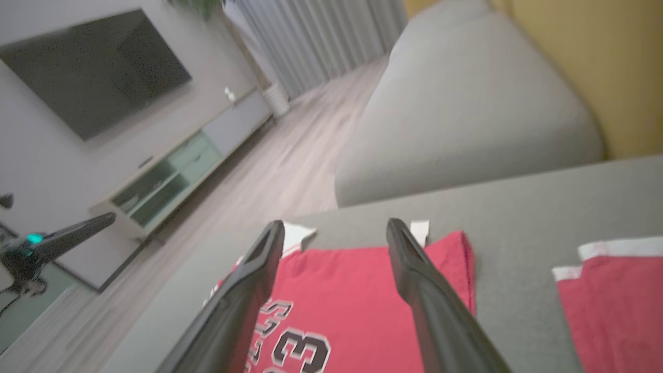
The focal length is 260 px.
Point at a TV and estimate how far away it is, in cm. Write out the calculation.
Position in the image: (93, 68)
Edges: (72, 26), (124, 118)
Size in pixels = sqrt((124 - 72)^2 + (118 - 26)^2) = 106 px
Real size: about 76.8 cm
Distance from the camera = focal length * real size / size in pixels = 260 * 76.8 / 106 = 188.4 cm
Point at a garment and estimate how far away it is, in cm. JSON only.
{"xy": [337, 290], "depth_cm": 34.3}
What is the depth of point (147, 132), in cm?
226.7
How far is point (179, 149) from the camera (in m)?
2.15
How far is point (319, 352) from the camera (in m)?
0.29
